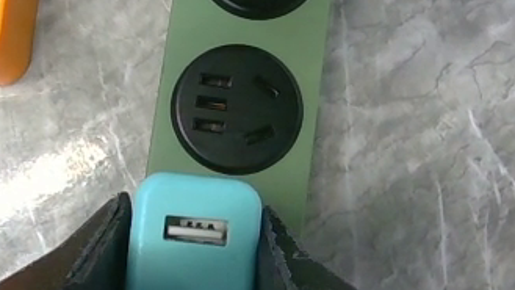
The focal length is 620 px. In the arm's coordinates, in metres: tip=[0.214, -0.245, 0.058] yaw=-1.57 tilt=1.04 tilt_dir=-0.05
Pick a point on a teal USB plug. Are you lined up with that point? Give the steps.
Teal USB plug: at (194, 231)
Going straight down, the gripper lands at: (194, 217)
Error right in the image ≈ 0.000 m
Error up in the image ≈ -0.004 m
Image right, in the arm's axes = (cos(yaw), sin(yaw)) = (cos(-1.57), sin(-1.57)) = (0.001, -1.000)
Image up, in the arm's axes = (-sin(yaw), cos(yaw)) = (1.000, 0.001)
Move = error right × image right + error up × image up = 0.000 × (0.001, -1.000) + (-0.004) × (1.000, 0.001) = (-0.004, 0.000) m
New position = tip + move = (0.214, -0.245) + (-0.004, 0.000) = (0.210, -0.245) m
Distance to move = √((-0.004)² + 0.000²) = 0.004 m
Lined up (within 0.02 m)? 0.004 < 0.02, so yes
